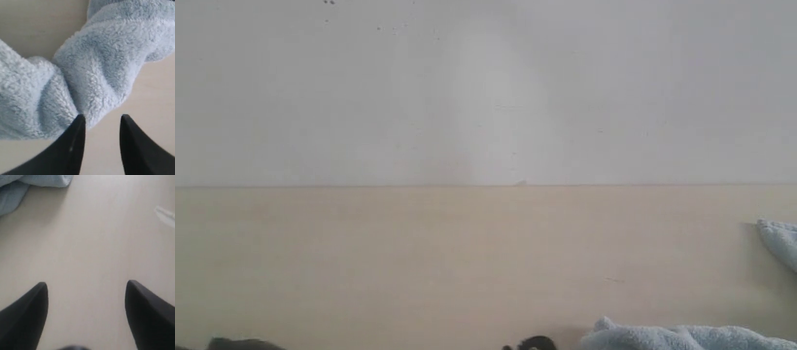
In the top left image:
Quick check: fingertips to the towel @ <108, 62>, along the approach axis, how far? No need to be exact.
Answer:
5 centimetres
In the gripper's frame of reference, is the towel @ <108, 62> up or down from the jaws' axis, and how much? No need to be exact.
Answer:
up 3 centimetres
